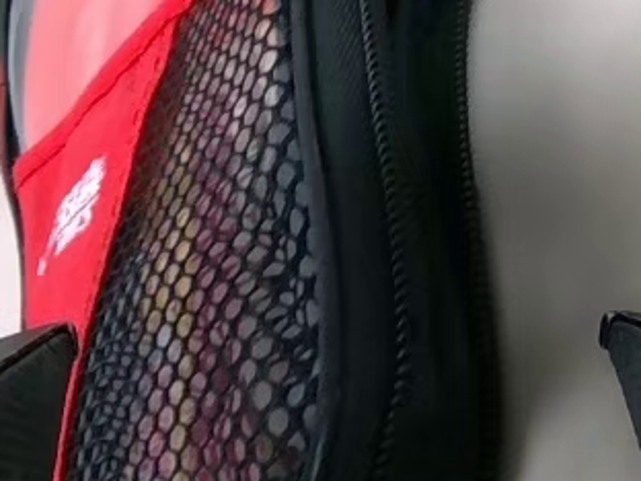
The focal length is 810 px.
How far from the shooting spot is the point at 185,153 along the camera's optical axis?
0.414ft

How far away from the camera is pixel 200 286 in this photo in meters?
0.112

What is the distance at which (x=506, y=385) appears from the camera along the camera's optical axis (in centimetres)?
11.6

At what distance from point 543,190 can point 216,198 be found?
4.8cm

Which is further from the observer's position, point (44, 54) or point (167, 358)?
point (44, 54)

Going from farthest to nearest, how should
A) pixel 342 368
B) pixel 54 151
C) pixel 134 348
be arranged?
pixel 54 151
pixel 134 348
pixel 342 368

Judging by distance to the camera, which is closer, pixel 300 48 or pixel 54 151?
pixel 300 48

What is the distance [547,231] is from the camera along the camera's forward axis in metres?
0.120

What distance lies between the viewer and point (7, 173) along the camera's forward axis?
21.8 cm

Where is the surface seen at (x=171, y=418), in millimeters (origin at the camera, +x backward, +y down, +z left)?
(-109, 24, 20)

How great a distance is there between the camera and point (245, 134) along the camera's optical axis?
4.39 inches

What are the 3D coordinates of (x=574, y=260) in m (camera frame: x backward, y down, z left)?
(-0.116, 0.003, -0.035)

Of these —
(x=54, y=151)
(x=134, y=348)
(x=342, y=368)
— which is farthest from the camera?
(x=54, y=151)

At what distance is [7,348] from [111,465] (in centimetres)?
3.9

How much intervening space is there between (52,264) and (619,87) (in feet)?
0.368

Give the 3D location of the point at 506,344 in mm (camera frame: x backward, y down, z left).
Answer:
(-118, 15, -26)

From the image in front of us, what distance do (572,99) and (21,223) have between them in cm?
13.2

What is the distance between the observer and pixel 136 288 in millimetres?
127

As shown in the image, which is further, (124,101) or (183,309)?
(124,101)

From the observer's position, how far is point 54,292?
6.30 inches

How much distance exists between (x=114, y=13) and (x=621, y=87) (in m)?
0.114

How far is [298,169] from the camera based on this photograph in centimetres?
10.1

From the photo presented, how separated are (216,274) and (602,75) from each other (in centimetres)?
6.4
